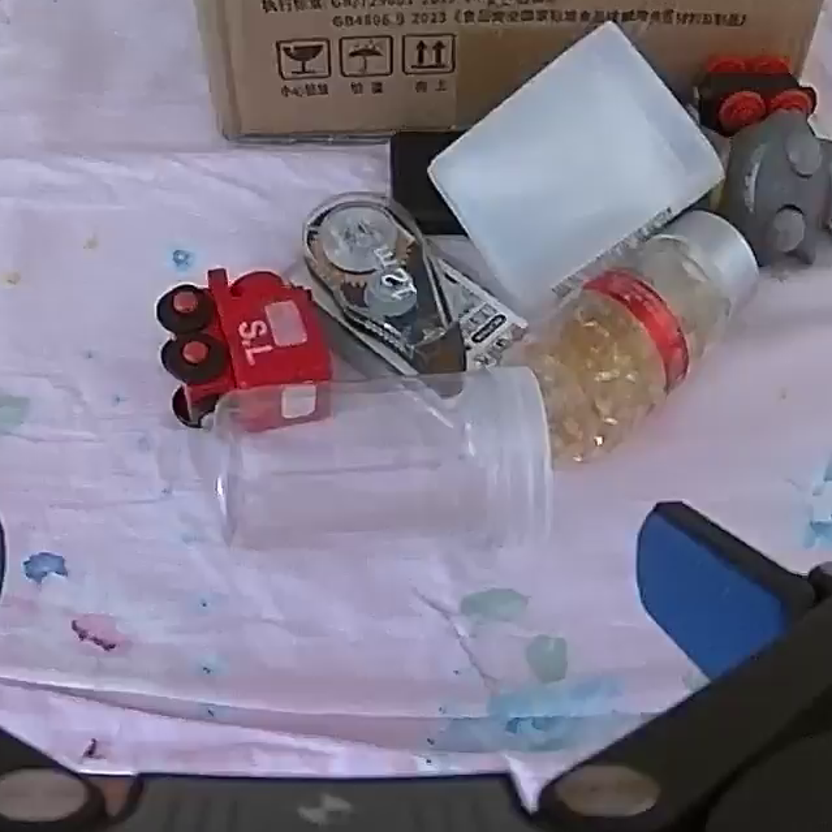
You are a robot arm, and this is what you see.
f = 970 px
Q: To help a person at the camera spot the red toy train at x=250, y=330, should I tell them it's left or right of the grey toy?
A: left
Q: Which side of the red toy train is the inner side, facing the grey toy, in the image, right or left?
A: right
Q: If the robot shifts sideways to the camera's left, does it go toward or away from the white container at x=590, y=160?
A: away from
